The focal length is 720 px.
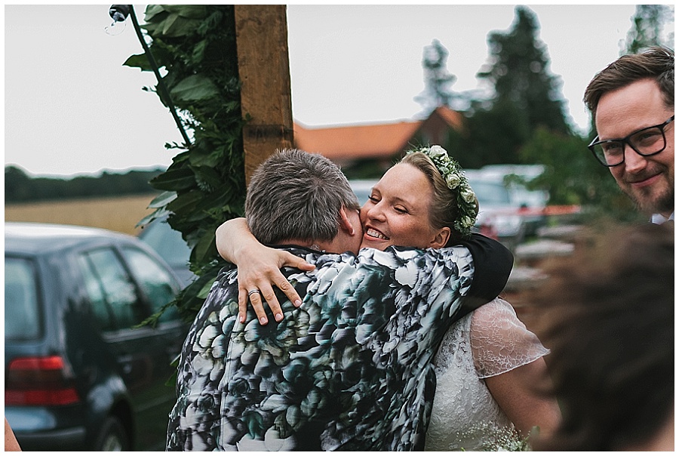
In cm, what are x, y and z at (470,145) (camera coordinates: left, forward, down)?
(-751, 4122, -474)

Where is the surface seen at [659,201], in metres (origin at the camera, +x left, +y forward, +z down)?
(-1.11, 2.48, -0.09)

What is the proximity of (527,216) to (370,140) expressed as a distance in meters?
41.1

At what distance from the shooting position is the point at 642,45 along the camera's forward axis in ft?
30.4

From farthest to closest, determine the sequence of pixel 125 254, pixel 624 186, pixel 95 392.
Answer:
pixel 125 254
pixel 95 392
pixel 624 186

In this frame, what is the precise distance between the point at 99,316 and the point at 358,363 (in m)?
3.14

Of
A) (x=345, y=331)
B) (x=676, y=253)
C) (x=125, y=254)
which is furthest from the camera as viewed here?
(x=125, y=254)

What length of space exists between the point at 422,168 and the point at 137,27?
1.26 meters

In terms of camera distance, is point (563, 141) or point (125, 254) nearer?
point (125, 254)

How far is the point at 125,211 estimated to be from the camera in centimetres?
1036

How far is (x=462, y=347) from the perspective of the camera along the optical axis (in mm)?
2145

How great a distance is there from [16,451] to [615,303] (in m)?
1.88

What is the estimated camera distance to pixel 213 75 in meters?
2.81

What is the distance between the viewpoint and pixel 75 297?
14.6 ft

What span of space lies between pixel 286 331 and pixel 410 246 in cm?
56

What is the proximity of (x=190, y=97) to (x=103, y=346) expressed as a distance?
2339 mm

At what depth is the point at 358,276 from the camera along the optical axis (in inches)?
76.7

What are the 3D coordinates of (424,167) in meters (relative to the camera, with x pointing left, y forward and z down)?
(-0.29, 2.46, -0.21)

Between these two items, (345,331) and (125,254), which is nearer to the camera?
(345,331)

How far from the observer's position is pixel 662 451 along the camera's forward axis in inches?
39.4

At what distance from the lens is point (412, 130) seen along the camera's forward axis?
179 feet

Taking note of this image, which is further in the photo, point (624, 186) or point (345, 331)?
point (624, 186)

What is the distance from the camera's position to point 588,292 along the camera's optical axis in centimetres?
101
